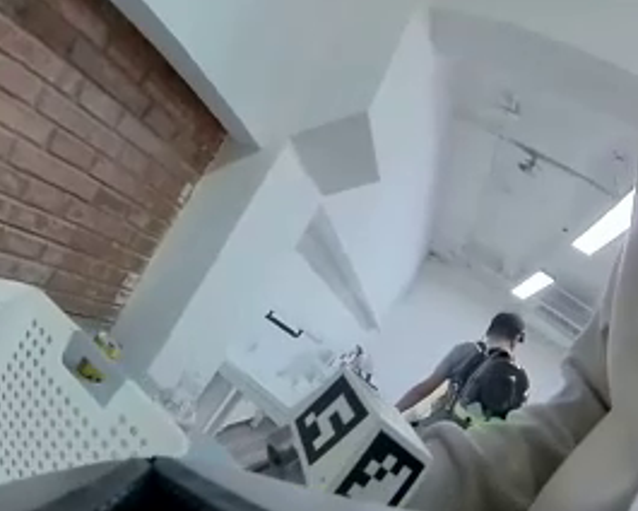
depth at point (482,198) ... 169.5 in
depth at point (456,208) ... 190.4 in
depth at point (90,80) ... 24.0 in
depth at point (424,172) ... 126.7 in
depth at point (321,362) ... 89.8 in
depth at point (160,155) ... 34.7 in
